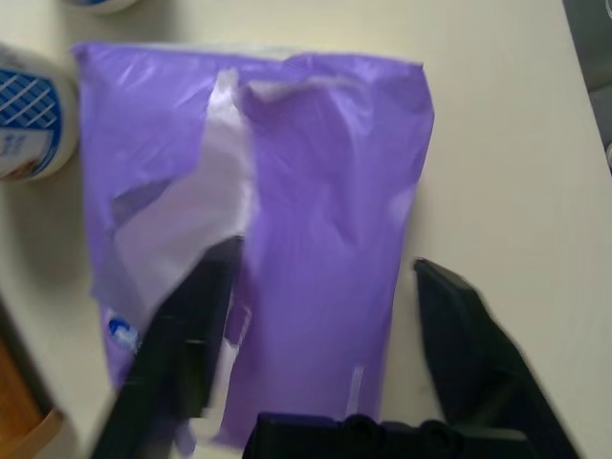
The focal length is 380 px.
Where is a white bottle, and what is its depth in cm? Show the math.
Pixel: (39, 115)
Edges: (39, 56), (39, 177)
Span in pixels = 177 - 56 = 121 px
Actual span ≈ 5.3 cm
Depth = focal length × actual span / span in pixels = 380 × 5.3 / 121 = 16.6 cm
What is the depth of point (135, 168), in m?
0.11
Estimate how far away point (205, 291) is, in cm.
8.8
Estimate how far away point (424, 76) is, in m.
0.12
